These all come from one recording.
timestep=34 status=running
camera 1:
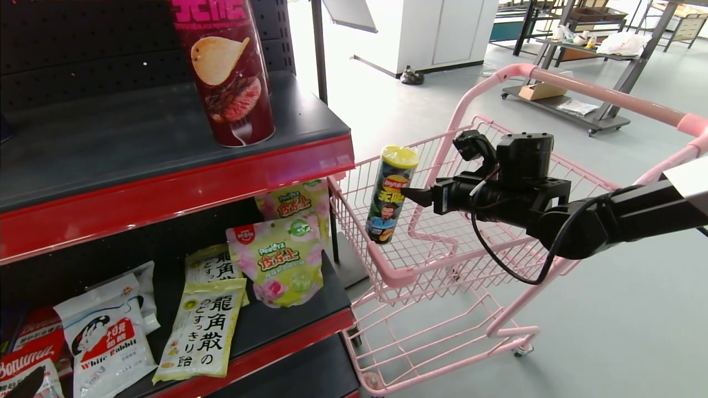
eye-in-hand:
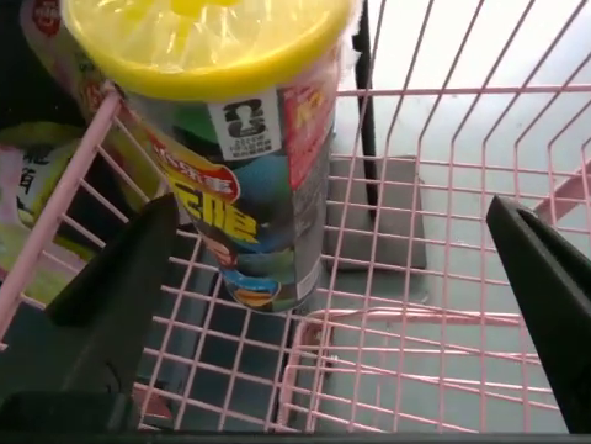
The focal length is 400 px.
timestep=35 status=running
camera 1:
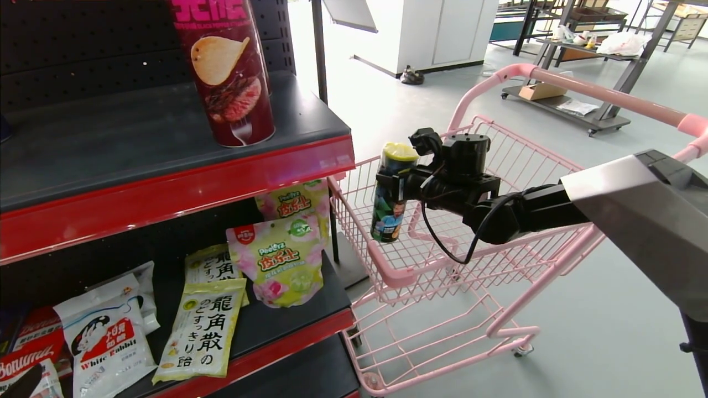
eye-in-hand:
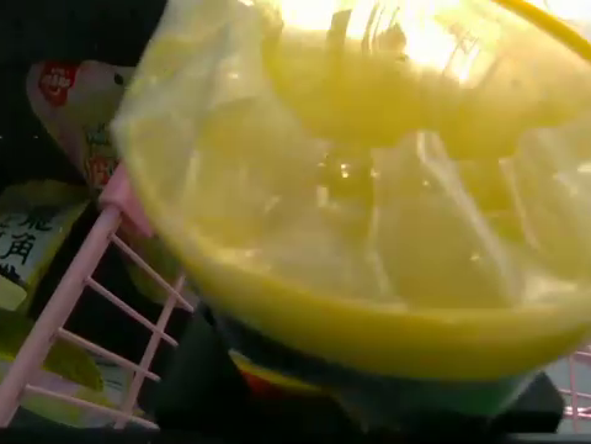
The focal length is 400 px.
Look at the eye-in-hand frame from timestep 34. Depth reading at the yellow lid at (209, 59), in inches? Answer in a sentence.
The distance between the lens and the yellow lid at (209, 59) is 3.4 inches.
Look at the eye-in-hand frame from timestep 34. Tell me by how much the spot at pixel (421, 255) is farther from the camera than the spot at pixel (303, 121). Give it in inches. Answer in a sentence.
The front-to-back separation from the spot at pixel (303, 121) back to the spot at pixel (421, 255) is 29.8 inches.
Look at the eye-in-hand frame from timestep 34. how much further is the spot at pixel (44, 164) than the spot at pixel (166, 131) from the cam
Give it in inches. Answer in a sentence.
Seen from the camera, the spot at pixel (44, 164) lies further off than the spot at pixel (166, 131) by about 14.8 inches.
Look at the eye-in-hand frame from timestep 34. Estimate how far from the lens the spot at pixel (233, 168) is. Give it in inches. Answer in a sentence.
Measured from the camera, the spot at pixel (233, 168) is 4.6 inches away.
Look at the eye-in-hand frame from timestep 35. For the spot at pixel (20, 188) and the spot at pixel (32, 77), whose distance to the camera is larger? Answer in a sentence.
Checking the spot at pixel (20, 188) against the spot at pixel (32, 77), the farther from the camera turns out to be the spot at pixel (20, 188).
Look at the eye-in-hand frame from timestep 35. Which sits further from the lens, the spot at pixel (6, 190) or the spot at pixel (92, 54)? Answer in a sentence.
When the spot at pixel (92, 54) and the spot at pixel (6, 190) are compared by camera distance, the farther is the spot at pixel (6, 190).
